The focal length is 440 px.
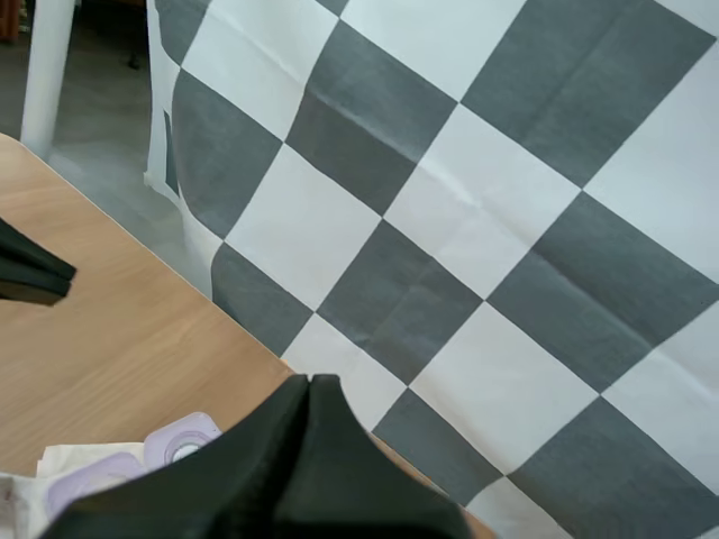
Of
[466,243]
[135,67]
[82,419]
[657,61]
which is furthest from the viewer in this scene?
[135,67]

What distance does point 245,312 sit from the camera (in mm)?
600

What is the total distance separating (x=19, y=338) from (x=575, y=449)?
1.971 ft

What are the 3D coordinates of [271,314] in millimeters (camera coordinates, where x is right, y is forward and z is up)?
(-123, 592, -56)

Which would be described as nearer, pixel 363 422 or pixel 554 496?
pixel 554 496

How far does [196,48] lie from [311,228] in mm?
258

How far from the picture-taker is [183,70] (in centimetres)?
53.6

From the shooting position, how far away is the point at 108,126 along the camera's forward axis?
1.873 m

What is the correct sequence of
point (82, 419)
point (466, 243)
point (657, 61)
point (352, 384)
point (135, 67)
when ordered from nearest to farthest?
point (657, 61) → point (82, 419) → point (466, 243) → point (352, 384) → point (135, 67)

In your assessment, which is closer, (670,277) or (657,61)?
(657,61)

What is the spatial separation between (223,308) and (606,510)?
0.531 meters

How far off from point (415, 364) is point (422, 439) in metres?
0.104

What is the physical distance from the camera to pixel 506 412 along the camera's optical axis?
512mm

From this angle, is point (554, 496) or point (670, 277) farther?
point (554, 496)

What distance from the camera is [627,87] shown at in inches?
15.54

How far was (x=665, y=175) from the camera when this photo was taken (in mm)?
400

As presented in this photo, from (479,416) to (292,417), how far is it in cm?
48.8

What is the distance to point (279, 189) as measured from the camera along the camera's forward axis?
1.823 ft

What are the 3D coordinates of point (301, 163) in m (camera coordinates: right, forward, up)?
(-0.075, 0.537, 0.136)

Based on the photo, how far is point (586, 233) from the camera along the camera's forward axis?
17.28 inches

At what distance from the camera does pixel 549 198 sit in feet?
1.465

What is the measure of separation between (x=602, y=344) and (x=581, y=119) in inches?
9.07

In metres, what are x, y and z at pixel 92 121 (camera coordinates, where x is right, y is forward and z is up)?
(-1.149, 1.837, 0.649)
